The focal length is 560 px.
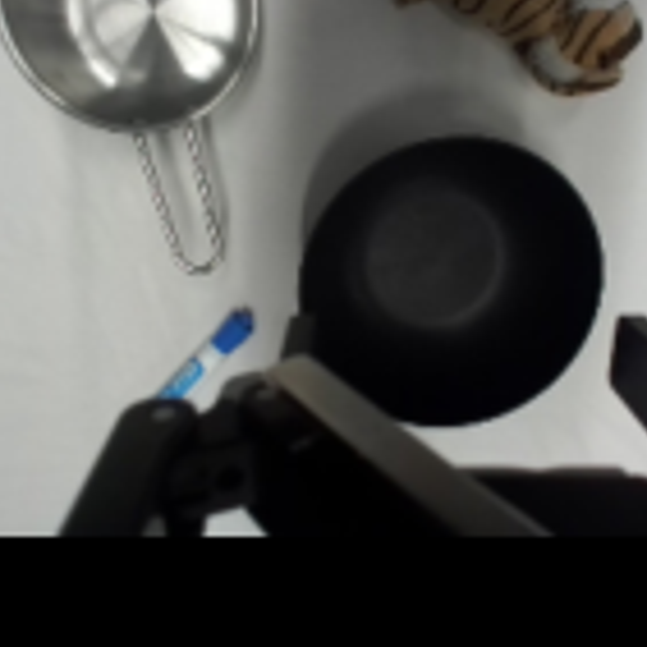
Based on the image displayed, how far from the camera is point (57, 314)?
386mm

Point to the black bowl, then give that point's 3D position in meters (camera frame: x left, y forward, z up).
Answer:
(451,277), at (-0.087, 0.371, 0.031)

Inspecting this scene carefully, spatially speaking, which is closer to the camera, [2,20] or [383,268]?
[2,20]

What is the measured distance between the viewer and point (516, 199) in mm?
336

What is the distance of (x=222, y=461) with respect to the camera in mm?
104

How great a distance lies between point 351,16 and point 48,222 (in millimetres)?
232

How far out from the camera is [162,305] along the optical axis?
38.4cm

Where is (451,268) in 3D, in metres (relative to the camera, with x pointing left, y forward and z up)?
(-0.087, 0.369, 0.037)

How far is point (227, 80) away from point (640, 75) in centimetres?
25.9

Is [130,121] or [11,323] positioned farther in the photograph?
[11,323]

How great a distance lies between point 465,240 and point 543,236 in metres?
0.049

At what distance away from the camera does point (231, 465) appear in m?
0.105

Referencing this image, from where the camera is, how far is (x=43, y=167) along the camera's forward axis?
13.76 inches

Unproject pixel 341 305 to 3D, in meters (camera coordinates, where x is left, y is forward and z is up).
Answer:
(-0.012, 0.363, 0.012)

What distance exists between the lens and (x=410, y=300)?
377 mm

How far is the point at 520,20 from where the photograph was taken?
27.1 centimetres

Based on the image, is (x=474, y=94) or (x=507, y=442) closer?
(x=474, y=94)

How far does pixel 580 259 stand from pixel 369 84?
168mm
